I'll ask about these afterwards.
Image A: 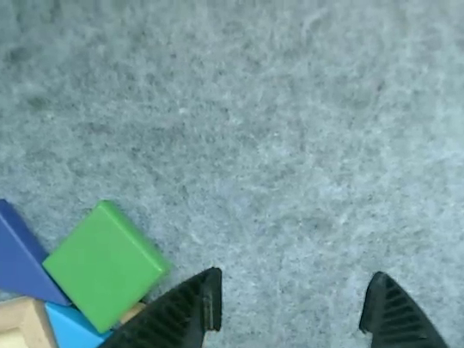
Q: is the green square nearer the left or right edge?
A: Left.
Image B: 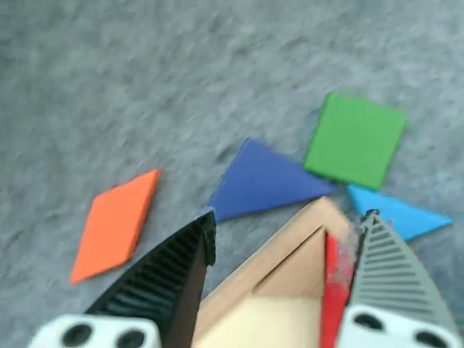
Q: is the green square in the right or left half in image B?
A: Right.
